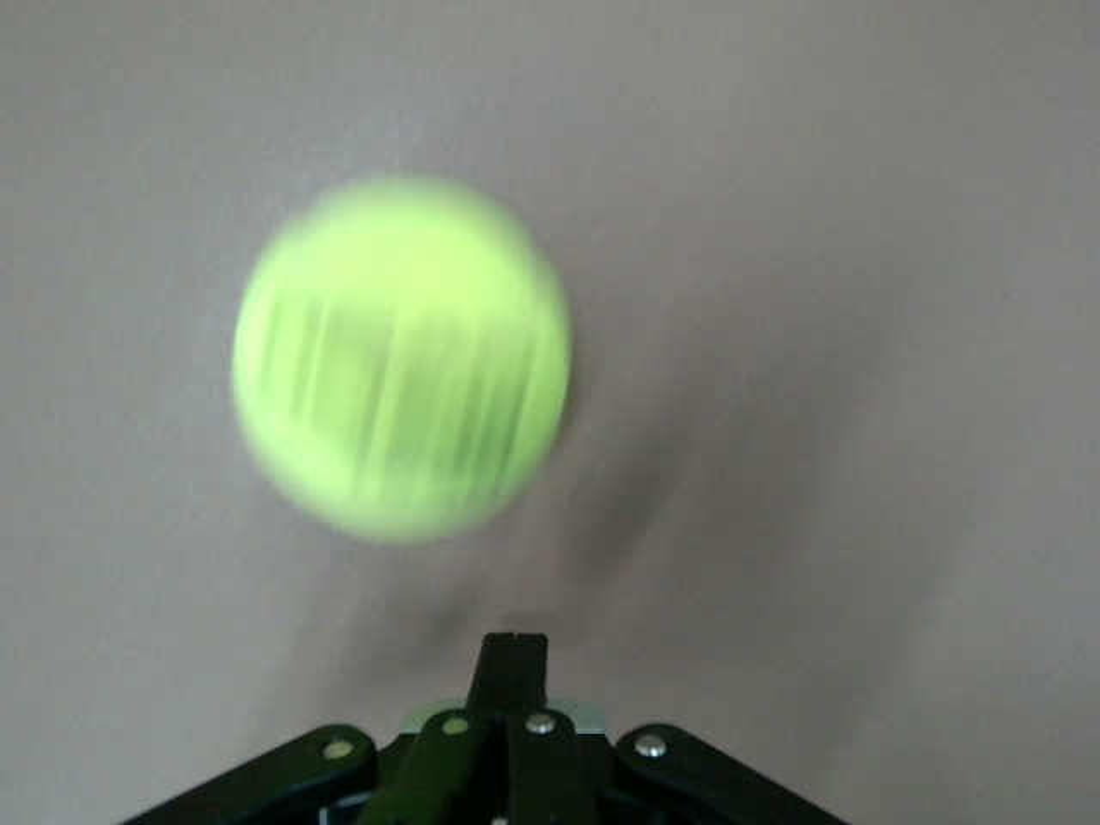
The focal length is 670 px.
Operator: What would you say the width of the tennis ball is (centimetres)?
Robot: The tennis ball: about 8.2 centimetres.
Operator: Find the distance between the tennis ball and the camera. Report lengths in centimetres.
Robot: Approximately 15.4 centimetres.
